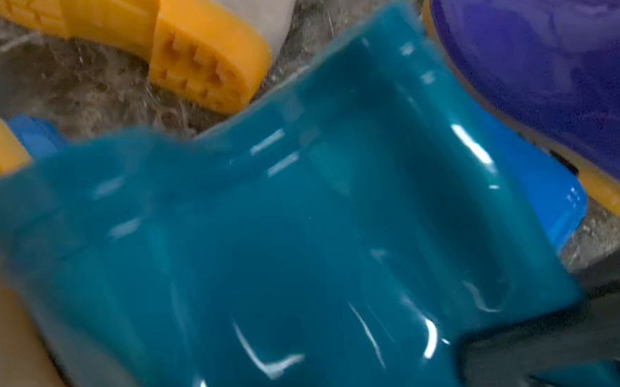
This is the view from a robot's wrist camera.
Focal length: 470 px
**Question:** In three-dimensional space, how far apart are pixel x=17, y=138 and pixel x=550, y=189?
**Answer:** 301 millimeters.

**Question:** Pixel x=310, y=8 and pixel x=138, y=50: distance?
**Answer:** 145 millimeters.

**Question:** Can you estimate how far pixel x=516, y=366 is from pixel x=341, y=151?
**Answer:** 74 millimeters.

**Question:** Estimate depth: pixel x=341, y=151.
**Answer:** 136 millimeters.

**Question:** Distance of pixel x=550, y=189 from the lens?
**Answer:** 310 millimeters.

